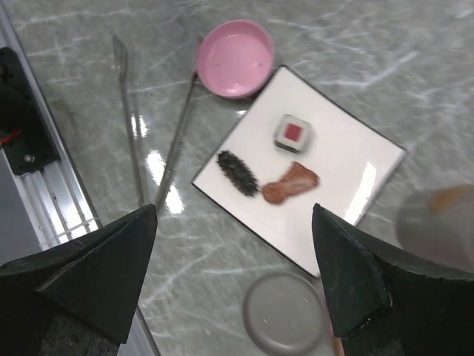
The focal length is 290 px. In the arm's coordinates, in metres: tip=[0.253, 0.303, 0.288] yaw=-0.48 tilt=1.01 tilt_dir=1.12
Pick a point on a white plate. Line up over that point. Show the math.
White plate: at (352, 159)
Spot straight below the gripper: (249, 214)
Error right in the image: about 0.144 m
Error up in the image: about 0.076 m
Image right, in the arm's axes = (cos(yaw), sin(yaw)) = (cos(-0.48), sin(-0.48)) = (0.887, -0.462)
Image up, in the arm's axes = (-sin(yaw), cos(yaw)) = (0.462, 0.887)
Move = error right * image right + error up * image up = 0.144 * (0.887, -0.462) + 0.076 * (0.462, 0.887) = (0.163, 0.001) m
Target = tip + move = (0.253, 0.303) + (0.163, 0.001) = (0.416, 0.304) m
Length of the move = sqrt(0.163^2 + 0.001^2) = 0.163 m
Lined up before moving (within 0.02 m)? 0.163 >= 0.02, so no
